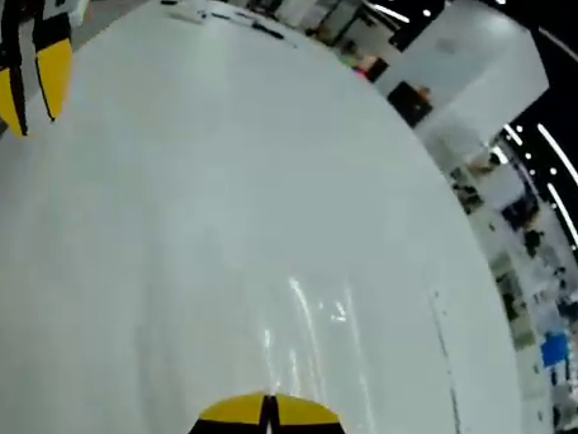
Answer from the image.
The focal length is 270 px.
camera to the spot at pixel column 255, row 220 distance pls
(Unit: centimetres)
25.6 cm
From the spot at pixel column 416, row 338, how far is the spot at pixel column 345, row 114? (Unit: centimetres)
52.7 cm
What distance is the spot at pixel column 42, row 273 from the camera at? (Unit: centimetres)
12.1 cm
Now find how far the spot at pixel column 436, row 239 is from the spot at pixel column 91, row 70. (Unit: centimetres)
69.1 cm
